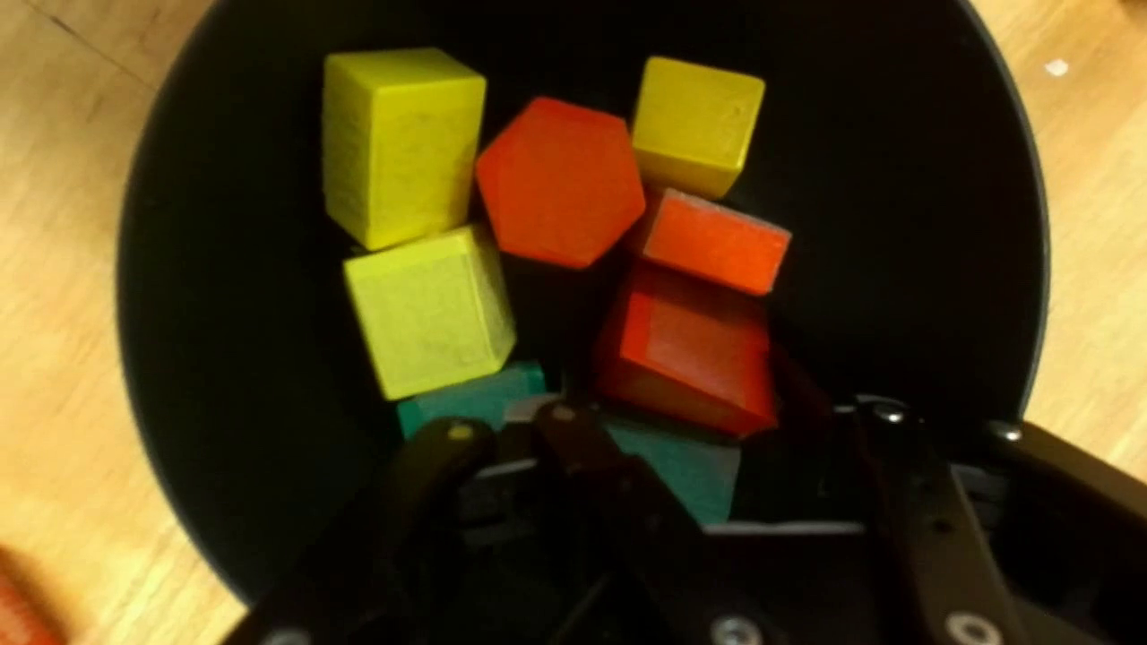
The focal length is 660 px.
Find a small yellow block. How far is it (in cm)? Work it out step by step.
Location: (699, 101)
Endpoints: (681, 190), (707, 68)
Span in pixels = sqrt((707 - 681)^2 + (190 - 68)^2) = 125 px
Physical span: about 2.7 cm
Distance from the camera = focal length * physical span / span in pixels = 660 * 2.7 / 125 = 14.3 cm
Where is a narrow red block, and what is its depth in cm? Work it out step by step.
Location: (706, 240)
Endpoints: (696, 275), (720, 206)
Span in pixels = sqrt((720 - 696)^2 + (275 - 206)^2) = 73 px
Physical span: about 1.7 cm
Distance from the camera = focal length * physical span / span in pixels = 660 * 1.7 / 73 = 15.4 cm
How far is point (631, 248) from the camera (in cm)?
16.1
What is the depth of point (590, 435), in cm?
11.6
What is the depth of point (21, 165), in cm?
16.1
